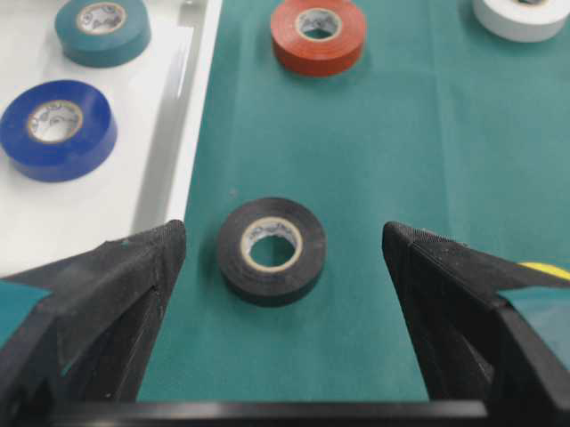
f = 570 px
Operator: depth of the blue tape roll seen at (58, 128)
Options: 73.8 cm | 40.1 cm | 135.6 cm | 21.8 cm
Robot: 40.1 cm
Operator: depth of the black tape seen at (268, 286)
Options: 32.5 cm | 54.6 cm
Robot: 32.5 cm
Operator: Width of the black tape seen at (268, 286) please.
Options: 11.2 cm | 6.4 cm
Robot: 6.4 cm
